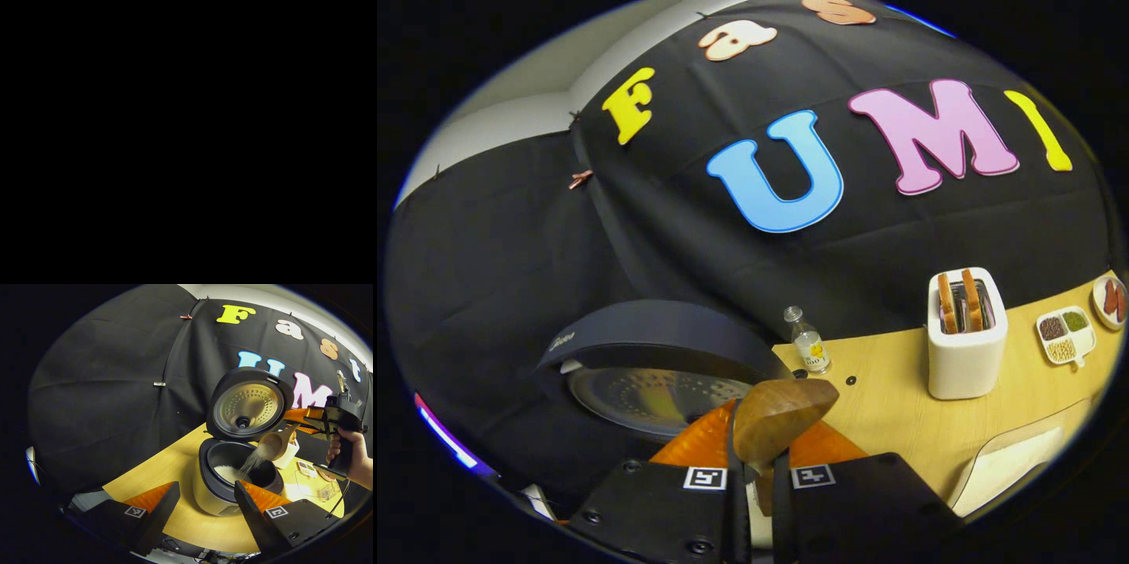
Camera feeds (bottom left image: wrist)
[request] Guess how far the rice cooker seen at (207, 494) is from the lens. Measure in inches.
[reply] 8.2 in.
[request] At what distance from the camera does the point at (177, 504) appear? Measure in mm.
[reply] 280 mm.
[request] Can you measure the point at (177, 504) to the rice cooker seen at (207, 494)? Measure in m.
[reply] 0.136 m.
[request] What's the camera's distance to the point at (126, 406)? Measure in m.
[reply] 0.694 m.
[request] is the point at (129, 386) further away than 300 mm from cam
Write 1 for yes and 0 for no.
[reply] 1
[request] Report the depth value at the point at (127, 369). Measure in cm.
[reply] 59.1 cm.
